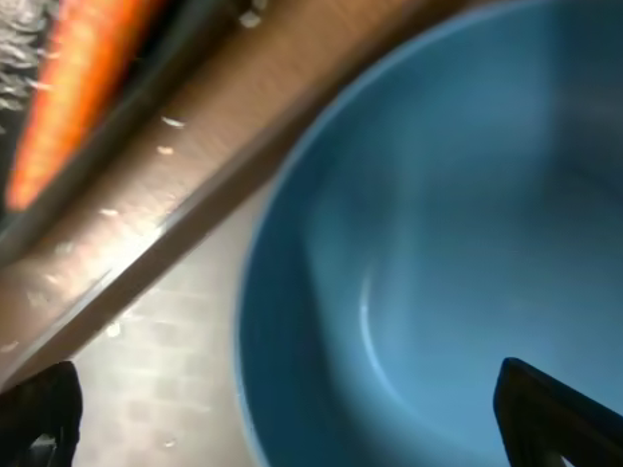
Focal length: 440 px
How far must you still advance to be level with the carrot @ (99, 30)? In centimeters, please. 9.7 centimeters
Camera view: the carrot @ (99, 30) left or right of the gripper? left
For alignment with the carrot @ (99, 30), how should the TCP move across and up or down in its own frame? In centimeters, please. 6.8 centimeters to the left / 7.5 centimeters up
